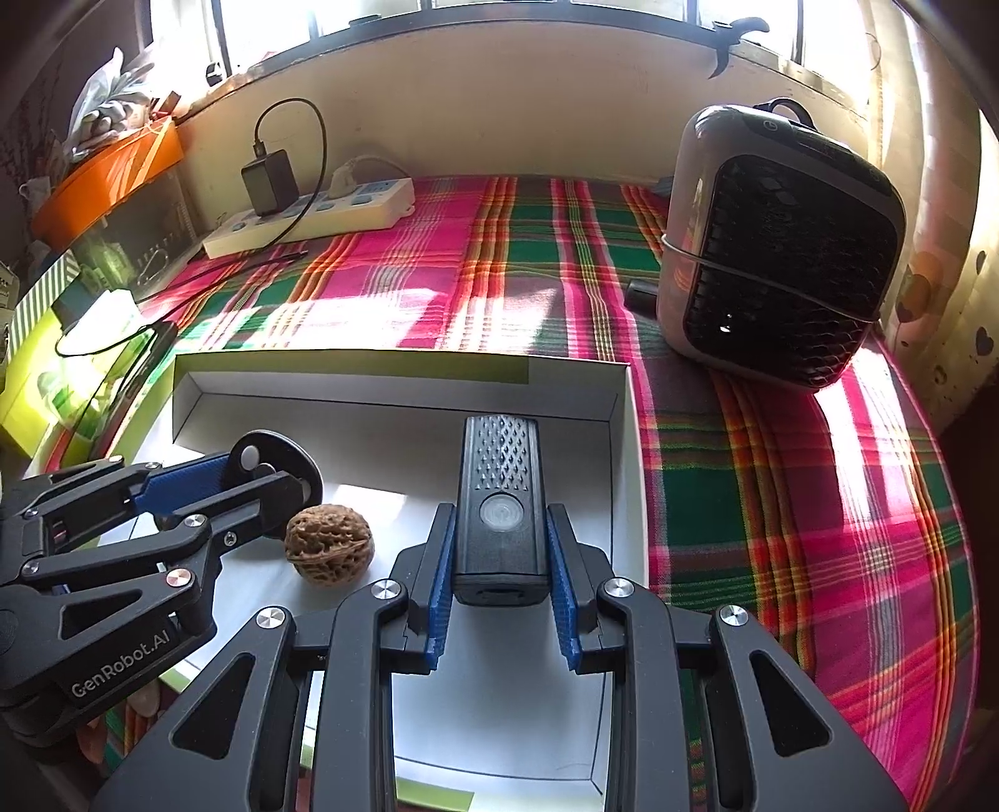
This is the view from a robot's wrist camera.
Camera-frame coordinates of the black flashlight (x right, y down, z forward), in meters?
(0.001, 0.024, 0.112)
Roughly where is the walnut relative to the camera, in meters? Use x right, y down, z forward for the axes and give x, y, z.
(-0.054, 0.040, 0.111)
